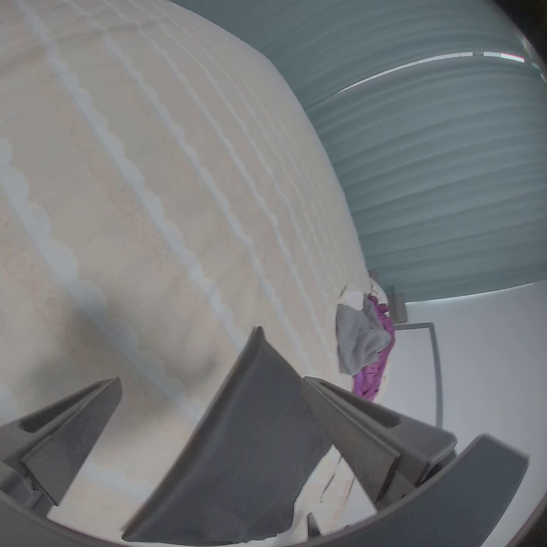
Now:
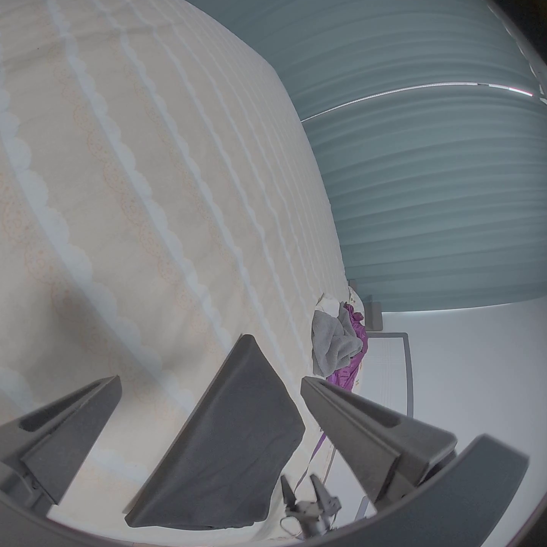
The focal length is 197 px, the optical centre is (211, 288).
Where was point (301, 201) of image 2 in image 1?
[313, 188]
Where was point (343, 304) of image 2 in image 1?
[367, 296]
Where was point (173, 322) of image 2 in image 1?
[175, 322]
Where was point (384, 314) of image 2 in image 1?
[408, 305]
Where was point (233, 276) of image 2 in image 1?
[244, 269]
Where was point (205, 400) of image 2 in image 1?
[218, 409]
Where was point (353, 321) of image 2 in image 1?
[378, 313]
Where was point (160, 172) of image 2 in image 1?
[153, 159]
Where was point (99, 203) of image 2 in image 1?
[84, 194]
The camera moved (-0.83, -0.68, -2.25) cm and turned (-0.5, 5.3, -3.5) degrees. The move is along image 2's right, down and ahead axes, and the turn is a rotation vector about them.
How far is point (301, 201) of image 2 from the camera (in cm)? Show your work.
Match in image 1: (313, 188)
Lens distortion: too large to triangulate
Estimated depth ≈ 48.8 cm
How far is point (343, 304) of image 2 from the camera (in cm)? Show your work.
Match in image 1: (367, 296)
Lens distortion: too large to triangulate
Estimated depth ≈ 58.8 cm
